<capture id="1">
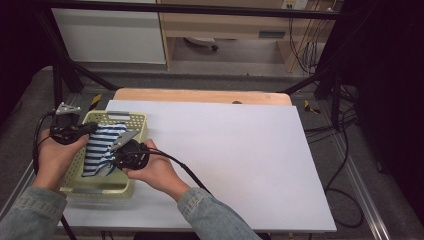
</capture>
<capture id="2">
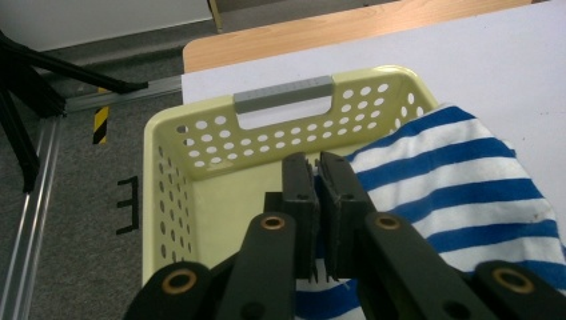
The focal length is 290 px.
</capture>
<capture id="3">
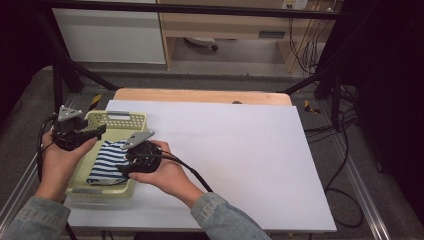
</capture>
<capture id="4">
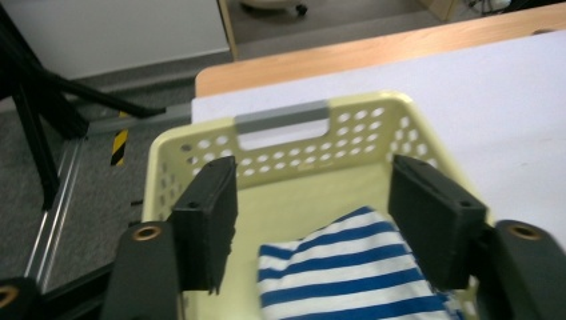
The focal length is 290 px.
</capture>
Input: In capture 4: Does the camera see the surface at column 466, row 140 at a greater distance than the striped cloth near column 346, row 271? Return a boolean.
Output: true
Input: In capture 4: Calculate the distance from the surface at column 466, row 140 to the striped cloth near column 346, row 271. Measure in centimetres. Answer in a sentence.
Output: I'd say 20.7 centimetres.
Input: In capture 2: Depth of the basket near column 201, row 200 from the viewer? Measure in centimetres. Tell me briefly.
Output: Looks like 26.4 centimetres.
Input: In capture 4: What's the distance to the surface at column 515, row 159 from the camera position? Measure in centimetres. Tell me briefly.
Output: Around 29.2 centimetres.
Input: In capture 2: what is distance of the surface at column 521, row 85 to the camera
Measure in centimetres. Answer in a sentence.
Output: The surface at column 521, row 85 sits about 32.5 centimetres away.
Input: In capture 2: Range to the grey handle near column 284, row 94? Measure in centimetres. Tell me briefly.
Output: Looks like 22.2 centimetres.
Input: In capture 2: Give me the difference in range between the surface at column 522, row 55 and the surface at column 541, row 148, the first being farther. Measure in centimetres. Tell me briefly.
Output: Around 6.9 centimetres deeper.
